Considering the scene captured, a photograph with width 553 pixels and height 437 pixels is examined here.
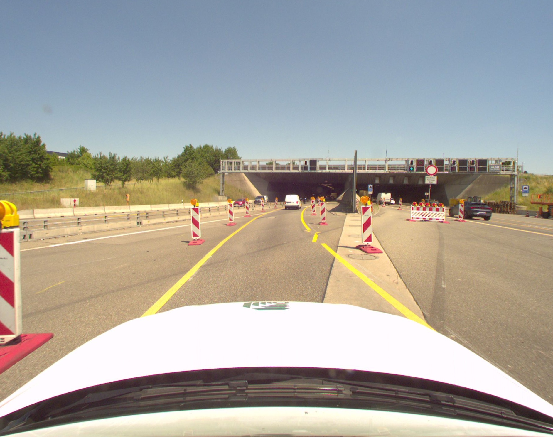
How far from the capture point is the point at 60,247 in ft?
30.6

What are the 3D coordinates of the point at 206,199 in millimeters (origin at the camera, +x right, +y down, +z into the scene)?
(-14004, -3723, 55207)

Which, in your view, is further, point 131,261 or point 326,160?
point 326,160

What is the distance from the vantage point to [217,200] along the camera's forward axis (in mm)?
55678

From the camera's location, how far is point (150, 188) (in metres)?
45.4

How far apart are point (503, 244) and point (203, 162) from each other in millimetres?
63421

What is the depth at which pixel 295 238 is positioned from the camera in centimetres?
1065

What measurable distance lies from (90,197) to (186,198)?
59.9ft

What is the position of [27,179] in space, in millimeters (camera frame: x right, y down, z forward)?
(-39706, -6131, 42878)

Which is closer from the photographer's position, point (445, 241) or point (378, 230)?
point (445, 241)

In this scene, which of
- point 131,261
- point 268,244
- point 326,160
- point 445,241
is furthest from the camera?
point 326,160

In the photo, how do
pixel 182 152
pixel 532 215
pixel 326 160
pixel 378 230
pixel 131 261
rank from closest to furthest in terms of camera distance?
pixel 131 261, pixel 378 230, pixel 532 215, pixel 326 160, pixel 182 152

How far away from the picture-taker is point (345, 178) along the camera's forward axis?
76060mm

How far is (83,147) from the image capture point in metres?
63.2

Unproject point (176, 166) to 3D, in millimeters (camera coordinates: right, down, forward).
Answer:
(-23482, -12030, 64335)

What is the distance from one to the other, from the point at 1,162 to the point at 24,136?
7.04 meters

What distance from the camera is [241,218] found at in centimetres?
2204

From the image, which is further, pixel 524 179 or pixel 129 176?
pixel 524 179

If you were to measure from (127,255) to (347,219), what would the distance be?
14211mm

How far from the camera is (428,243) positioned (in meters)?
9.94

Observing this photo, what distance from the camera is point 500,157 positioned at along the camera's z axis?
49433mm

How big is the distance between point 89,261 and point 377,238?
912 cm

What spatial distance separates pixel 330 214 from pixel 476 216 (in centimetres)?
1143
